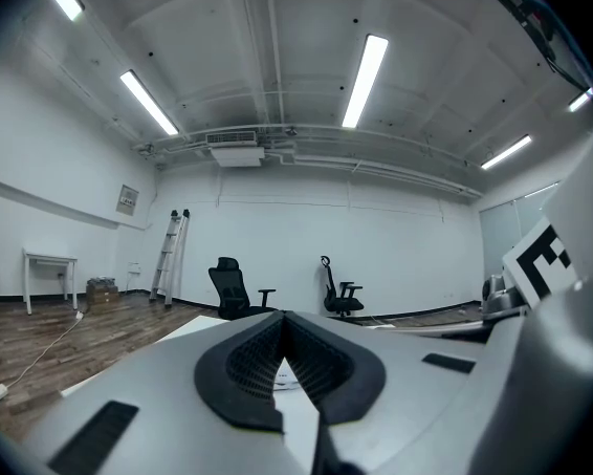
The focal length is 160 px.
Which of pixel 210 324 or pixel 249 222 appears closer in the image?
pixel 210 324

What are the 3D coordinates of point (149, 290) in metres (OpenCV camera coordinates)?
(-3.065, 1.144, 2.443)

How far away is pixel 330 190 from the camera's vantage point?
2.966 m

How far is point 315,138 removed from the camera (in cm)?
250.0

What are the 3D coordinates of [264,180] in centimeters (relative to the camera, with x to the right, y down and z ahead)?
(-61.2, -110.9, 294.8)

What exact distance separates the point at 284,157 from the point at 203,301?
3010mm

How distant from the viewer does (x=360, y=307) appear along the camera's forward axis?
214.6 centimetres

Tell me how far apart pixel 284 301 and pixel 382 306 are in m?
1.832

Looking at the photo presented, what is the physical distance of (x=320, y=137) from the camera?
2.513m

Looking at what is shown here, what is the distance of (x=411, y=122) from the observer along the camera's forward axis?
2364mm

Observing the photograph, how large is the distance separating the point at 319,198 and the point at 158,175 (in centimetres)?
375.3

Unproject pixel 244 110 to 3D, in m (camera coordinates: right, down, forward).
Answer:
(-0.824, -2.129, 2.140)

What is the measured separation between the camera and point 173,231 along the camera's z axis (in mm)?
2636

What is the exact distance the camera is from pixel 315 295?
8.723 feet

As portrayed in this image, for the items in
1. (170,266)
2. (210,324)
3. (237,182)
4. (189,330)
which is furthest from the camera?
(237,182)

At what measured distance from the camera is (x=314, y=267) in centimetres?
272.4

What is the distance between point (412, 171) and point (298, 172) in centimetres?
216.2

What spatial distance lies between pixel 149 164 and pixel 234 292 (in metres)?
3.495

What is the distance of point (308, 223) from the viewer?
2840 millimetres

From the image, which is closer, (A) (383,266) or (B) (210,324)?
(B) (210,324)

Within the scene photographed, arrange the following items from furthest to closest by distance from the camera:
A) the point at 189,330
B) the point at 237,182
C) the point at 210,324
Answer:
the point at 237,182, the point at 210,324, the point at 189,330

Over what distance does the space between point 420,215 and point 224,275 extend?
387.2 centimetres

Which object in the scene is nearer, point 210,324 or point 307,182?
point 210,324
